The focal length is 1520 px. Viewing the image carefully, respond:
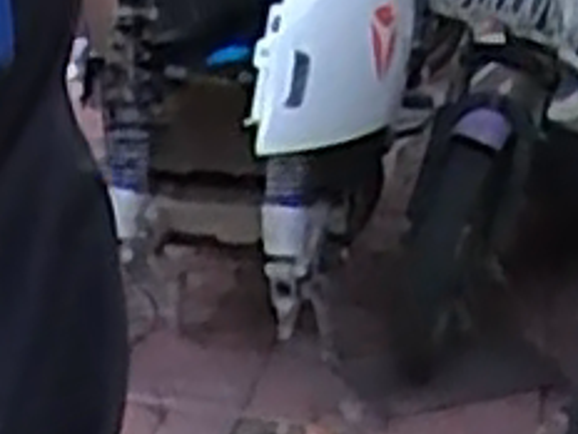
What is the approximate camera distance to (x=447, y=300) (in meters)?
2.018

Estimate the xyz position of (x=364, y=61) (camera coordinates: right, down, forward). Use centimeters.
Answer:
(8.1, -16.6, 162.1)

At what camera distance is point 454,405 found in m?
1.976

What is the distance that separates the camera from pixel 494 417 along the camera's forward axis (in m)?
1.932

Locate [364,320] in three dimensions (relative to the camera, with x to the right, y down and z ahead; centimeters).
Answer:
(10.3, 14.0, 205.3)

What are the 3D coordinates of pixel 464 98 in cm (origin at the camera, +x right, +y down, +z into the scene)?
(23.7, -16.0, 205.5)

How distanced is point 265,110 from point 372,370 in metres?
0.600

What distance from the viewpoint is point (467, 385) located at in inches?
78.33

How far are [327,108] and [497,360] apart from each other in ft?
1.878

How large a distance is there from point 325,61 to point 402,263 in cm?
53.8

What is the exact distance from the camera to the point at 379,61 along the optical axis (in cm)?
164.5

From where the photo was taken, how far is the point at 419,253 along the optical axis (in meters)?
2.032

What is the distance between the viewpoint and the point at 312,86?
5.102 ft

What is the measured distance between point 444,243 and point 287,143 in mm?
551

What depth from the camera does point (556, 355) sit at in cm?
214.1

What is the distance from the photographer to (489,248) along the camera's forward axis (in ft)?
6.570
